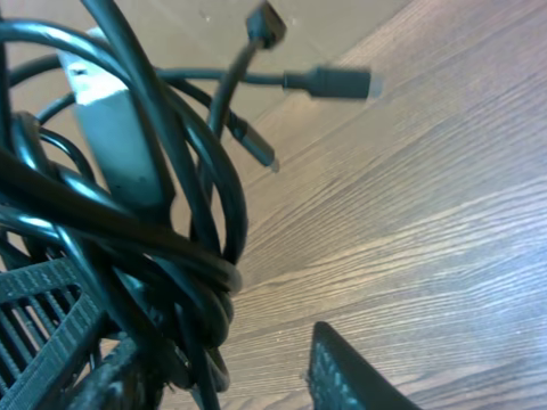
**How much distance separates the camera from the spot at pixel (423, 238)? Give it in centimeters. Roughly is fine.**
about 45 centimeters

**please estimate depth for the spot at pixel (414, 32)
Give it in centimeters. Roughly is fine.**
about 58 centimeters

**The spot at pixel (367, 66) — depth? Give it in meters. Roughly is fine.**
about 0.63 meters

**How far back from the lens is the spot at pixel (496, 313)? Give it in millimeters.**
about 369 millimeters

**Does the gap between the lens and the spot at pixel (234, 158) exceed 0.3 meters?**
yep

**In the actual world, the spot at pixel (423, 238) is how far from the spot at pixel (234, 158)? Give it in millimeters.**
about 462 millimeters

